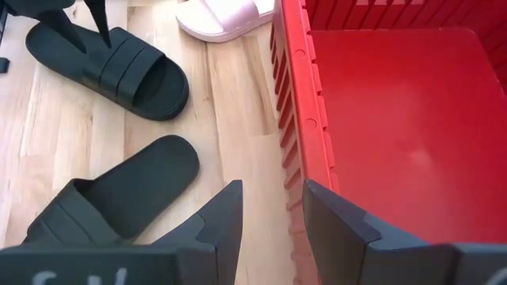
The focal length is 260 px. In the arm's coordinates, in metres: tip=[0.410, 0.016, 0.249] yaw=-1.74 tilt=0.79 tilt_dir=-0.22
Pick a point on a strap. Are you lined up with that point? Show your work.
Strap: at (234, 12)
Where the gripper would land if it went straight down: (251, 237)
Gap right in the picture: about -0.031 m
Gap up in the picture: about 0.352 m
Picture right, in the arm's axes = (cos(yaw), sin(yaw)) = (cos(-1.74), sin(-1.74)) = (-0.168, -0.986)
Picture up, in the arm's axes = (-sin(yaw), cos(yaw)) = (0.986, -0.168)
Move = gap right * picture right + gap up * picture up = -0.031 * (-0.168, -0.986) + 0.352 * (0.986, -0.168) = (0.352, -0.029) m
Target = tip + move = (0.410, 0.016) + (0.352, -0.029) = (0.762, -0.013) m
Distance to move = sqrt(0.352^2 + (-0.029)^2) = 0.353 m
Lined up (within 0.02 m)? 0.353 >= 0.02, so no
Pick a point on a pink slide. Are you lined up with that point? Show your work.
Pink slide: at (215, 20)
Where the gripper would land if it went straight down: (251, 237)
Gap right in the picture: about -0.063 m
Gap up in the picture: about 0.347 m
Picture right, in the arm's axes = (cos(yaw), sin(yaw)) = (cos(-1.74), sin(-1.74)) = (-0.168, -0.986)
Picture up, in the arm's axes = (-sin(yaw), cos(yaw)) = (0.986, -0.168)
Move = gap right * picture right + gap up * picture up = -0.063 * (-0.168, -0.986) + 0.347 * (0.986, -0.168) = (0.353, 0.004) m
Target = tip + move = (0.410, 0.016) + (0.353, 0.004) = (0.763, 0.020) m
Distance to move = sqrt(0.353^2 + 0.004^2) = 0.353 m
Lined up (within 0.02 m)? 0.353 >= 0.02, so no
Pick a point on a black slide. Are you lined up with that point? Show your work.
Black slide: at (127, 71)
Where the gripper would land if it went straight down: (251, 237)
Gap right in the picture: about -0.178 m
Gap up in the picture: about 0.214 m
Picture right, in the arm's axes = (cos(yaw), sin(yaw)) = (cos(-1.74), sin(-1.74)) = (-0.168, -0.986)
Picture up, in the arm's axes = (-sin(yaw), cos(yaw)) = (0.986, -0.168)
Move = gap right * picture right + gap up * picture up = -0.178 * (-0.168, -0.986) + 0.214 * (0.986, -0.168) = (0.241, 0.140) m
Target = tip + move = (0.410, 0.016) + (0.241, 0.140) = (0.651, 0.156) m
Distance to move = sqrt(0.241^2 + 0.140^2) = 0.279 m
Lined up (within 0.02 m)? 0.279 >= 0.02, so no
